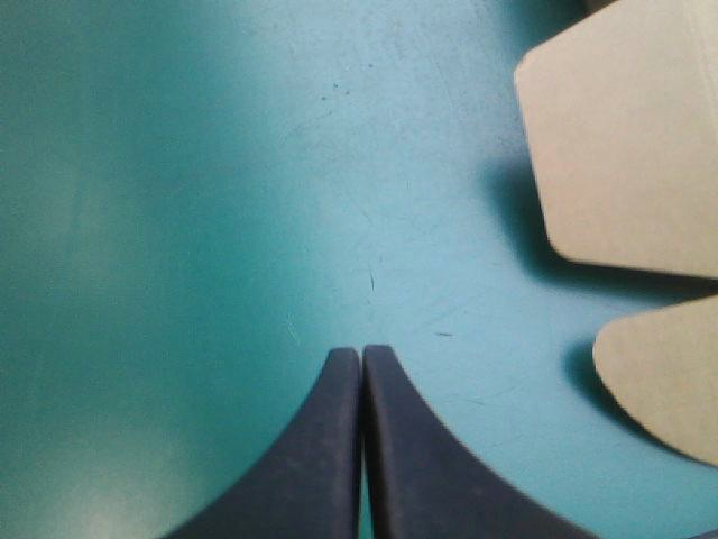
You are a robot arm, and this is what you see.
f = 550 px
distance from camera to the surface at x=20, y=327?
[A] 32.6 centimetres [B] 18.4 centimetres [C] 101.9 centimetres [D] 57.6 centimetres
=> A
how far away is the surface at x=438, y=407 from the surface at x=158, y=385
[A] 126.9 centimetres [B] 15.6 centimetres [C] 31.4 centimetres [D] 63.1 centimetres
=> B
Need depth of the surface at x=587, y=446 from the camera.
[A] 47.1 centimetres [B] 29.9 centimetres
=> B
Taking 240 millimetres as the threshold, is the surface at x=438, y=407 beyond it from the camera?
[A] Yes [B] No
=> A
